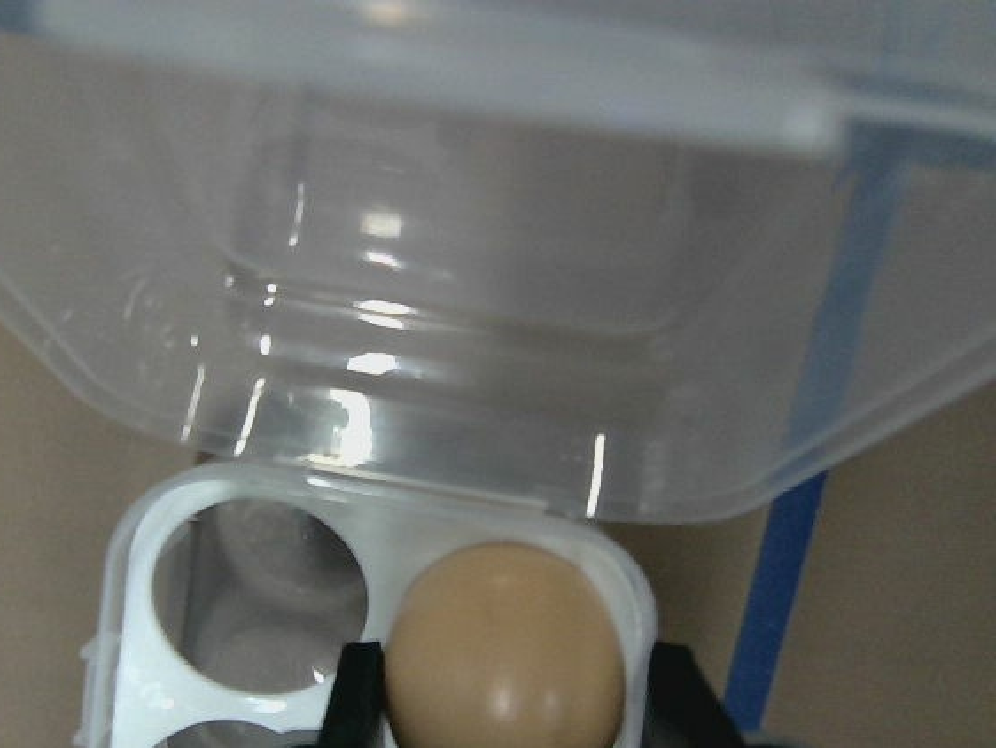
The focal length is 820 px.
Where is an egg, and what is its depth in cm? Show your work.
Position in the image: (504, 681)
Edges: (387, 684), (624, 684)
Size in pixels = 624 - 387 = 237 px
True size ≈ 3.9 cm
Distance = focal length × true size / size in pixels = 820 × 3.9 / 237 = 13.5 cm
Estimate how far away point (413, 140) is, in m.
0.165
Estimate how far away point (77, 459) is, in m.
0.184
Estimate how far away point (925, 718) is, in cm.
18.9
